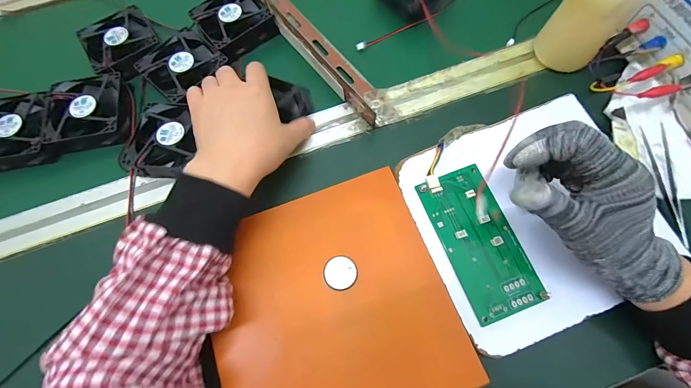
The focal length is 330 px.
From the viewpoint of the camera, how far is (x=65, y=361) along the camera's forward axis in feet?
0.64

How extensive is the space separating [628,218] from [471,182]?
119mm

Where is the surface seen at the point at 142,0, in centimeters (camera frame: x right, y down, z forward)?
(-27.8, -26.6, 44.7)

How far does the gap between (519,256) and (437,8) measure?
31.3 cm

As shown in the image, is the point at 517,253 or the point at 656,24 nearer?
the point at 517,253

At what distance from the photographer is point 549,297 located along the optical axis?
0.28 meters

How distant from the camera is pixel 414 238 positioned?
30.2 cm

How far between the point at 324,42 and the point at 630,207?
34.4cm

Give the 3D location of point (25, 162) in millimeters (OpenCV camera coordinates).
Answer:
(-347, -34, 354)

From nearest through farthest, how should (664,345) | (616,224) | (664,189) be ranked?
(616,224) < (664,345) < (664,189)

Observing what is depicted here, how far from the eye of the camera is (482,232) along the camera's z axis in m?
0.30

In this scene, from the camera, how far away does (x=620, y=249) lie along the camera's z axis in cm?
22.8

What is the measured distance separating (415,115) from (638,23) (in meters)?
0.25

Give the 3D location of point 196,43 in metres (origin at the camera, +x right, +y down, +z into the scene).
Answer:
(-0.178, -0.179, 0.388)

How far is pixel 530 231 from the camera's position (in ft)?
0.96

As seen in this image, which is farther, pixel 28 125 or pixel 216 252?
pixel 28 125

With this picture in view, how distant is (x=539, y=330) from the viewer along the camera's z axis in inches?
10.74

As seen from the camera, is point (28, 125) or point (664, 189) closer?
point (664, 189)

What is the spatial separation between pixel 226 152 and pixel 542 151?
241mm

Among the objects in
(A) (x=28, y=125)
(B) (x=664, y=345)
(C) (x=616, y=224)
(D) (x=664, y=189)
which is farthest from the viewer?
(A) (x=28, y=125)

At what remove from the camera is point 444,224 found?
303 millimetres

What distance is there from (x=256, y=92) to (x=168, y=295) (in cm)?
18.2

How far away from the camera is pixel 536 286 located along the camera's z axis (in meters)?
0.28
